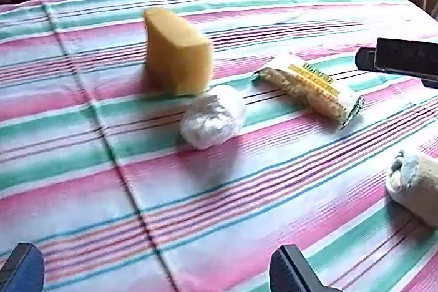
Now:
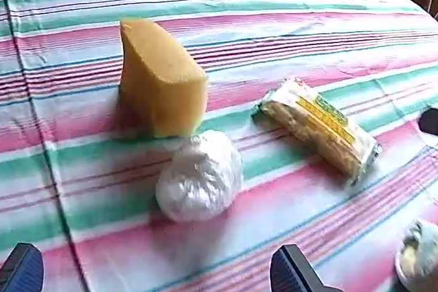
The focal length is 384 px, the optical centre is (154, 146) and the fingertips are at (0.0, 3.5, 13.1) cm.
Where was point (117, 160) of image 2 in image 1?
[148, 112]
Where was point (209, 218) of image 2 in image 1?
[223, 141]
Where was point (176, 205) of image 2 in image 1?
[196, 132]
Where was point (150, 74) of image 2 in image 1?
[170, 42]
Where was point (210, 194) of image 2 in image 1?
[222, 120]
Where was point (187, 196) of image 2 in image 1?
[204, 124]
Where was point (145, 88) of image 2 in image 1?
[166, 55]
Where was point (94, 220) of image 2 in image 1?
[133, 151]
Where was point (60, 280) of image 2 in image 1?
[110, 191]
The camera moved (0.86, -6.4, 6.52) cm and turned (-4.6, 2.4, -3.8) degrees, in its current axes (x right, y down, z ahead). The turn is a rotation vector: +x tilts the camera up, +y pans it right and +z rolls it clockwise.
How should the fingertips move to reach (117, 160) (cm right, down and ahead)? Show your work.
In image 1: (148, 112)
Lens distortion: small
With the camera's turn undone = (148, 112) rotated by (4.6, -2.4, 3.8) degrees = (135, 80)
Parallax in y = 80 - 160 = -80 px
Pixels from centre = 80 - 146 = -66 px
Depth = (focal length · move down - pixels from centre · move ahead) / parallax = (384 · (-6.4) - (-66) · 6.52) / (-80) = (-2457.6 - (-430.32)) / (-80) = -2027.28 / (-80) = 25.3 cm
Right of the camera = (x - centre x) · depth / focal length = (117 - 154) · 25.3 / 384 = -2.4 cm
Down from the camera = (y - centre y) · depth / focal length = (160 - 146) · 25.3 / 384 = 0.9 cm
Offset = (right, down, depth) - fingertips = (-2.4, 0.9, 25.3) - (0.0, 3.5, 13.1) = (-2.4, -2.6, 12.2) cm
If I closed now, would that point be between the fingertips? no
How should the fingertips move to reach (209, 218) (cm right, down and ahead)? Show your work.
In image 1: (223, 141)
Lens distortion: small
With the camera's turn undone = (223, 141) rotated by (4.6, -2.4, 3.8) degrees = (208, 114)
Parallax in y = 114 - 218 = -104 px
Pixels from centre = 114 - 146 = -32 px
Depth = (focal length · move down - pixels from centre · move ahead) / parallax = (384 · (-6.4) - (-32) · 6.52) / (-104) = (-2457.6 - (-208.64)) / (-104) = -2248.96 / (-104) = 21.6 cm
Right of the camera = (x - centre x) · depth / focal length = (209 - 154) · 21.6 / 384 = 3.1 cm
Down from the camera = (y - centre y) · depth / focal length = (218 - 146) · 21.6 / 384 = 4.0 cm
Offset = (right, down, depth) - fingertips = (3.1, 4.0, 21.6) - (0.0, 3.5, 13.1) = (3.1, 0.5, 8.5) cm
If I closed now, would that point be between the fingertips? no
